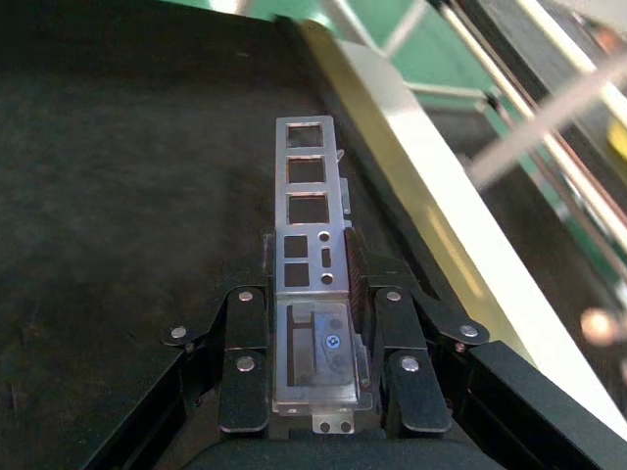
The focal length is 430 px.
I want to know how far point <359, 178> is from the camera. 34.6 centimeters
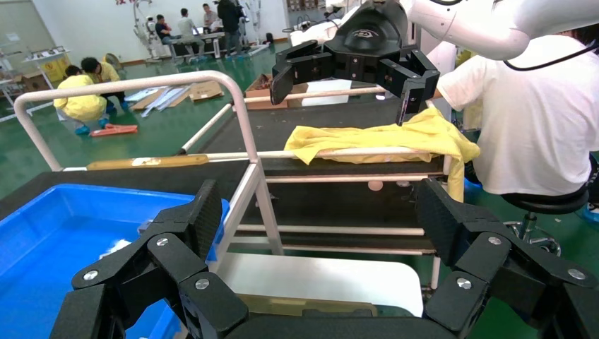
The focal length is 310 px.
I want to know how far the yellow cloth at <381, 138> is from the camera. 125.2 centimeters
